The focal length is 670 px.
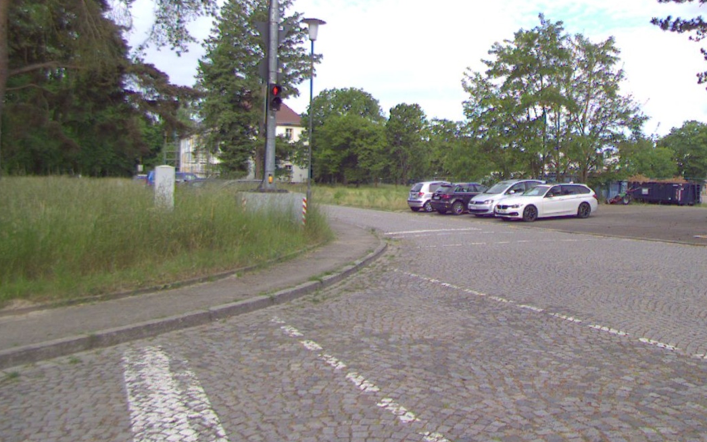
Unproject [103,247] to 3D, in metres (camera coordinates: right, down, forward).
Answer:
(-3.18, 0.29, 9.19)

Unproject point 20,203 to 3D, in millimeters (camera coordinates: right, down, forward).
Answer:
(-4460, -269, 9762)

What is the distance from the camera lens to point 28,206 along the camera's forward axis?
8.93 m

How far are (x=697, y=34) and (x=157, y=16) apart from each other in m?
14.3

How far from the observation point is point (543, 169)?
41875mm

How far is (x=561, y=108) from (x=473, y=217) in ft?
62.0

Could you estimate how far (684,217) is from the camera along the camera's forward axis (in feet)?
75.8

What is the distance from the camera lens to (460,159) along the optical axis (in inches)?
1495

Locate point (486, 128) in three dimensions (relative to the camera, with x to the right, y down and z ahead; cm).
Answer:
(690, -455, 3343)

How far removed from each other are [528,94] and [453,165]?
21.3 feet

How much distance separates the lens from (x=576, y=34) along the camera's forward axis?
38067 millimetres

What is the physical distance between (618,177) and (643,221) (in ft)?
71.5

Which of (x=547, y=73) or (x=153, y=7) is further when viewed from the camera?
(x=547, y=73)

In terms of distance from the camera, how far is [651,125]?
37117 millimetres

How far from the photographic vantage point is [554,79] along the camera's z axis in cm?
3342

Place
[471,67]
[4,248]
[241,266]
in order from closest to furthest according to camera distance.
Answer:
[4,248], [241,266], [471,67]

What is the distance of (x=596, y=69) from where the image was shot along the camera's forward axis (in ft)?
118

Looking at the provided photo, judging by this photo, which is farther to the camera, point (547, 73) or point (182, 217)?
point (547, 73)

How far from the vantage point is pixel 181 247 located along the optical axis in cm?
1065

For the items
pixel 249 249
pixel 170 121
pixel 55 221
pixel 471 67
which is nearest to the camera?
pixel 55 221

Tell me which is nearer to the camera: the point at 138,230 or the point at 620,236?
the point at 138,230

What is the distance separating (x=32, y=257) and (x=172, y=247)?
2343 millimetres

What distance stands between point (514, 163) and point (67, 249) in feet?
94.5
